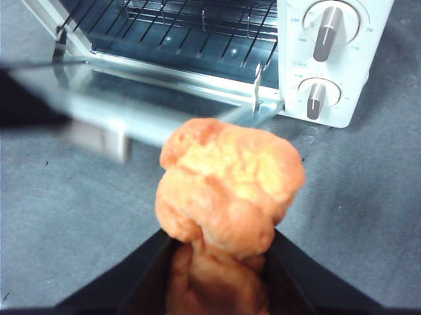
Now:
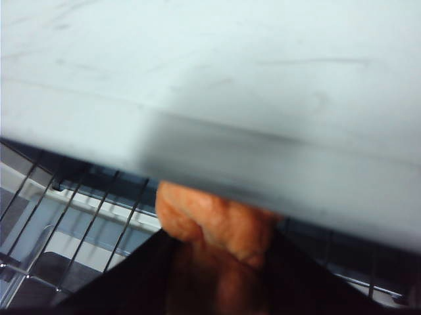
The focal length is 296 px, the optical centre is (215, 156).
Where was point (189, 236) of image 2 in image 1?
moved
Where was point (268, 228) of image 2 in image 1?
on the gripper
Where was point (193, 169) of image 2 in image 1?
out of view
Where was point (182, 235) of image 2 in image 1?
moved
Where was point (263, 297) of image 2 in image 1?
on the gripper
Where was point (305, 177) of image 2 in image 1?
out of view
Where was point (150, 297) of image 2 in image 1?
on the gripper
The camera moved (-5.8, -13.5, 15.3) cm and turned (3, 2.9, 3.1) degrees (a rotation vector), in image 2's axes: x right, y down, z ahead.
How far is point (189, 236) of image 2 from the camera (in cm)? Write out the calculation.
In image 1: it moved, so can't triangulate
Depth by eye ≈ 8.7 cm
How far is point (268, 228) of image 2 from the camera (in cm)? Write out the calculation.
In image 1: it moves with the camera, so can't triangulate
Depth by eye ≈ 8.5 cm
